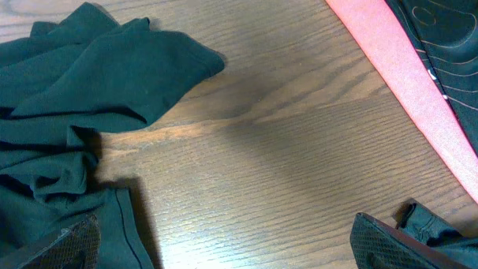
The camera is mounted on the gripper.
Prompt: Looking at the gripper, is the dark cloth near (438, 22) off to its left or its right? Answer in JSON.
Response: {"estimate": "right"}

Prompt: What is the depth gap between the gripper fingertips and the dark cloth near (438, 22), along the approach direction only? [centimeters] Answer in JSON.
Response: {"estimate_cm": 26.0}

